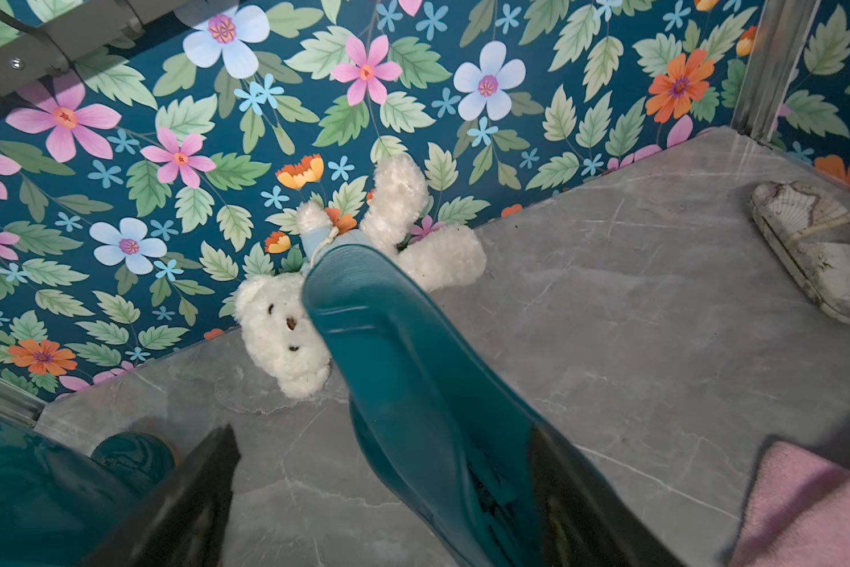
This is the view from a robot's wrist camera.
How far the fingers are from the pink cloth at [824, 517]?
33.6 cm.
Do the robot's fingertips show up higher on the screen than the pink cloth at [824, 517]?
Yes.
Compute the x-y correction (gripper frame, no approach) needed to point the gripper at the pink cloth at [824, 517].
27.7 cm right, then 17.5 cm down.
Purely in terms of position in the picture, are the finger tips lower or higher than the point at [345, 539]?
Higher.
